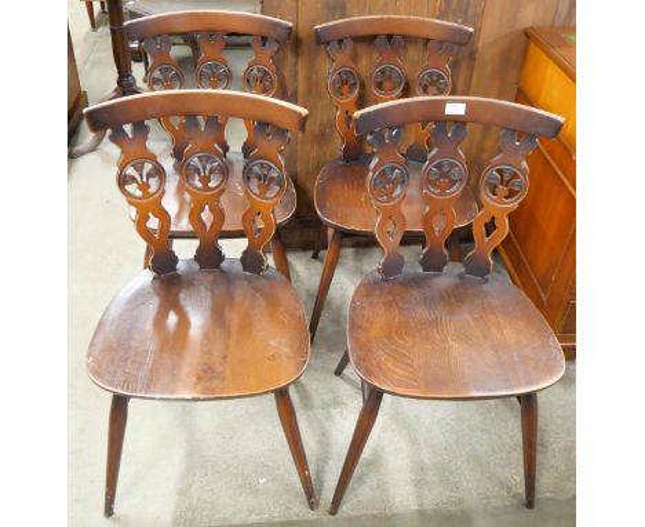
I need to know which is nearer the camera, the wooden chair @ x=201, y=293 or the wooden cabinet.
Options: the wooden chair | the wooden cabinet
the wooden chair

What's the 3D distance the wooden chair @ x=201, y=293 to the chair leg foot @ x=357, y=444?
Options: 20 centimeters | 41 centimeters
41 centimeters

how long is the wooden chair @ x=201, y=293 actually, not in the image
Options: 180 centimeters | 119 centimeters | 52 centimeters | 78 centimeters
78 centimeters

How long is the curved top rail @ x=195, y=106 physically?
Options: 39 centimeters | 20 centimeters
39 centimeters

Quick one: is the chair backrest @ x=201, y=167 under 20 centimeters wide?
Options: Yes | No
No

